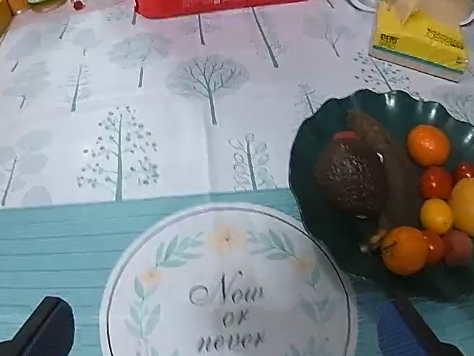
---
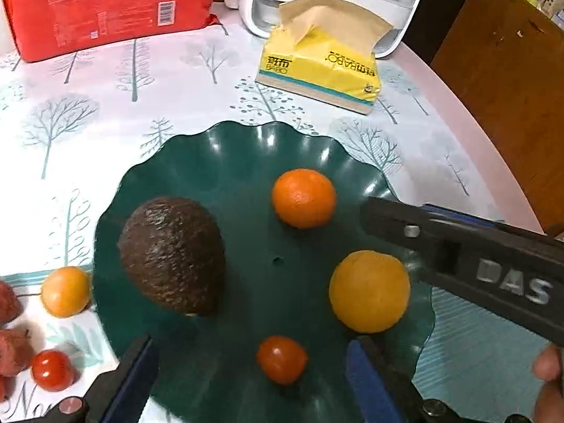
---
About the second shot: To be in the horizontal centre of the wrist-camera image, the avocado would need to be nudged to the right.
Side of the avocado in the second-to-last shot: right.
